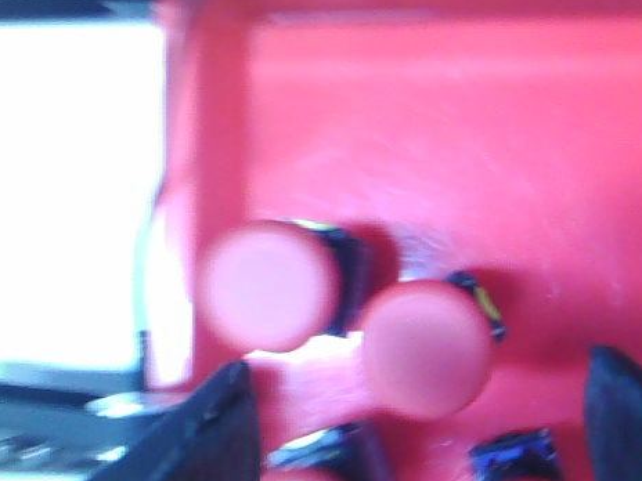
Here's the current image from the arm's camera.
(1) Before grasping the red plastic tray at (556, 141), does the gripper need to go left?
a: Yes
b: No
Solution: b: No
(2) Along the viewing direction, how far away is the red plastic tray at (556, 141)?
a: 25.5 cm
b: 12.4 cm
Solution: a: 25.5 cm
